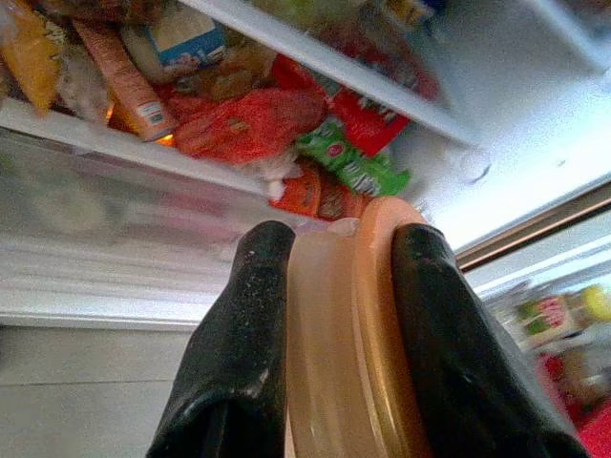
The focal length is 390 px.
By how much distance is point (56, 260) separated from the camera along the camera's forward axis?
587 mm

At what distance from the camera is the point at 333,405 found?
7.0 cm

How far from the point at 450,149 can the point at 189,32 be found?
0.372 metres

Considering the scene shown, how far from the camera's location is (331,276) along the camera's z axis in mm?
83

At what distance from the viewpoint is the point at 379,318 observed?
7.1 centimetres

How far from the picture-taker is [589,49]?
395mm

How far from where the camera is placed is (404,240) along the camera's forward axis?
0.083m

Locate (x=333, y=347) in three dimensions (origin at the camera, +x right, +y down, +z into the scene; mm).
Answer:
(4, 23, 73)

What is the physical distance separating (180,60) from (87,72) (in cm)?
9.9

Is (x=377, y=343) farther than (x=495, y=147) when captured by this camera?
No

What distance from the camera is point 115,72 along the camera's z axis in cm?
40.2

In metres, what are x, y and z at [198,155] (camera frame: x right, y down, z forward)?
(-0.139, -0.090, 0.480)

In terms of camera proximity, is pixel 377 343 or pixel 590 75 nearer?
pixel 377 343

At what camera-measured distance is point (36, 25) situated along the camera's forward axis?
0.347 m

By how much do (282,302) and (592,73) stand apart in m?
0.508

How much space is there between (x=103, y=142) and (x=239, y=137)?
0.150m

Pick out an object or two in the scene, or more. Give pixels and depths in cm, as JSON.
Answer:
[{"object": "container", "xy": [339, 362], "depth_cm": 7.1}]

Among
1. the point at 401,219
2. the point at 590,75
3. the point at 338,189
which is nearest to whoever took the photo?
the point at 401,219
